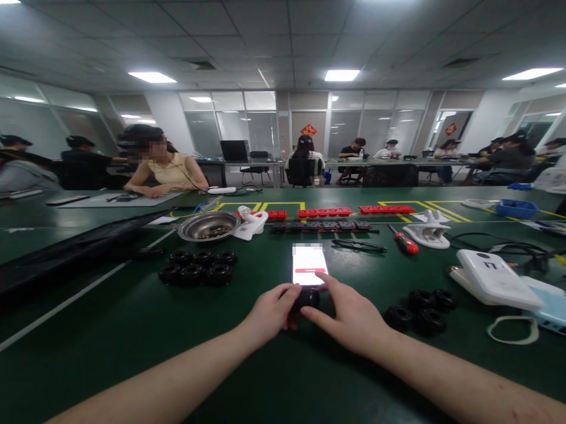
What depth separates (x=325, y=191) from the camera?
4259 mm

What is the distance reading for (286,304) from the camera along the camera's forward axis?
24.2 cm

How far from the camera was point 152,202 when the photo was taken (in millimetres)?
991

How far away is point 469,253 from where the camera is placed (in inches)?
13.38

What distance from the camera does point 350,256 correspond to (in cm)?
44.4

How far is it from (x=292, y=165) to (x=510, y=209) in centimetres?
220.0

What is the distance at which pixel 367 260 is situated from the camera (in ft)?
1.389

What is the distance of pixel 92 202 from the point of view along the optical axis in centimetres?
98.0

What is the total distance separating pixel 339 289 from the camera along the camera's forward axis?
0.815 ft

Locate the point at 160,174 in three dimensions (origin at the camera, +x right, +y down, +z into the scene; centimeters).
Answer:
(-83.0, -34.2, 136.3)

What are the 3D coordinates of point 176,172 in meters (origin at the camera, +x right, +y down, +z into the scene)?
(-0.711, -0.354, 1.336)

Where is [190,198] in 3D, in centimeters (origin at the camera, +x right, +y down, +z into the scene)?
(-52.5, -10.4, 112.6)

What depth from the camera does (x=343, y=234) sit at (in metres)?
0.552

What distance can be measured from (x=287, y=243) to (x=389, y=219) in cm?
43.1
